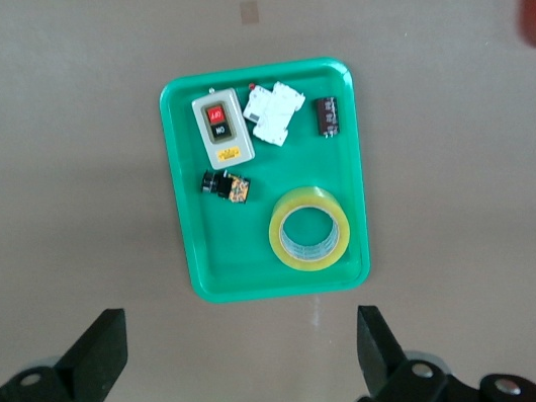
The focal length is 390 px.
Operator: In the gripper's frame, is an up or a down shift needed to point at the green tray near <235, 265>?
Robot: Down.
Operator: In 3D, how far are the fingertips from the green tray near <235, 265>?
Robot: 0.445 meters.
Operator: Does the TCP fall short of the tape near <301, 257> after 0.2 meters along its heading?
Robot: Yes.
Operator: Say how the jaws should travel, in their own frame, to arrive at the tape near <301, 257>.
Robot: 0.057 meters right, 0.098 meters down, 0.377 meters forward.
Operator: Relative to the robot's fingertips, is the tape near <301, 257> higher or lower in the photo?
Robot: Higher.
